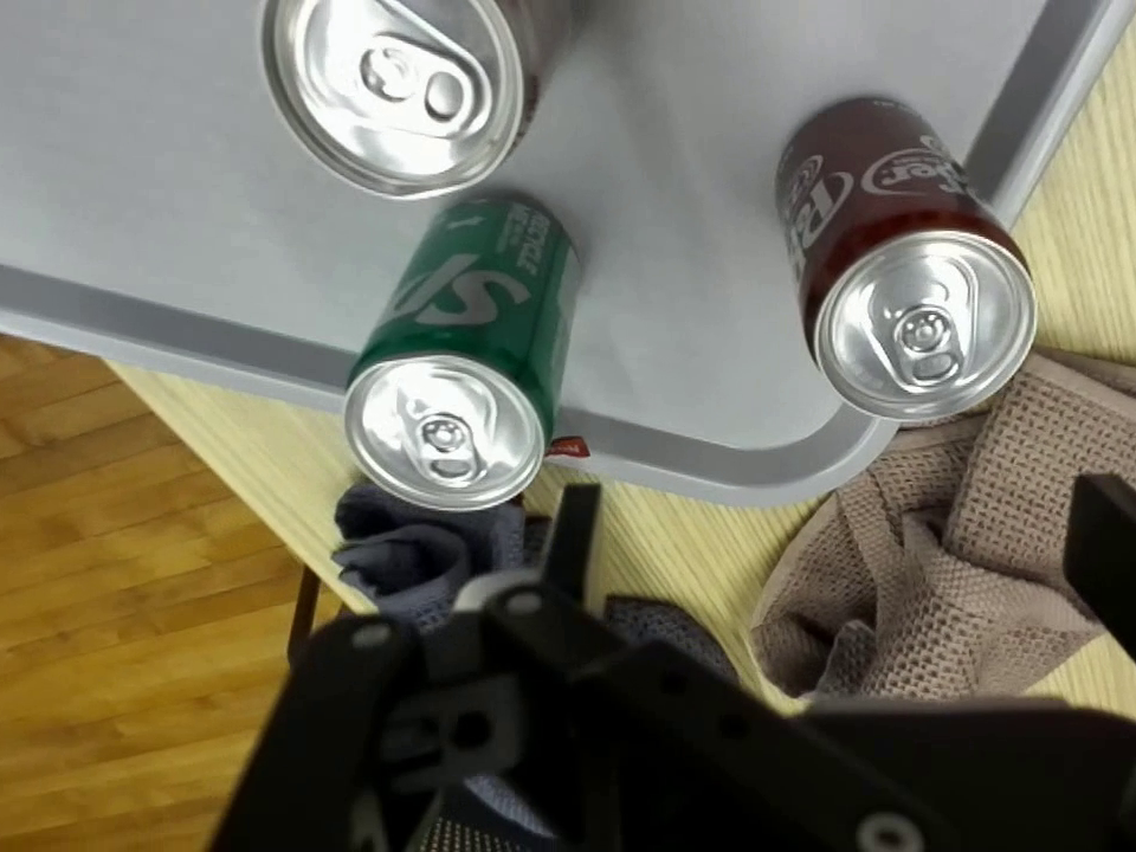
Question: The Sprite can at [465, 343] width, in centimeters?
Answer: Maybe 5.2 cm.

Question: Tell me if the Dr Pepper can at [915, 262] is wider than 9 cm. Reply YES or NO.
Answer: NO

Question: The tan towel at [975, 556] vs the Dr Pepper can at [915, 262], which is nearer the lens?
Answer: Going with the Dr Pepper can.

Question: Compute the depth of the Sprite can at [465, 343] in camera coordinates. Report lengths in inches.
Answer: Roughly 8.7 in from the viewpoint.

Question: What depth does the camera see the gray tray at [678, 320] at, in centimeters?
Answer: The gray tray at [678, 320] sits about 32.9 cm away.

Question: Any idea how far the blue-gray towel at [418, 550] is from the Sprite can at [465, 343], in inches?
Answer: Straight line: 6.7 in.

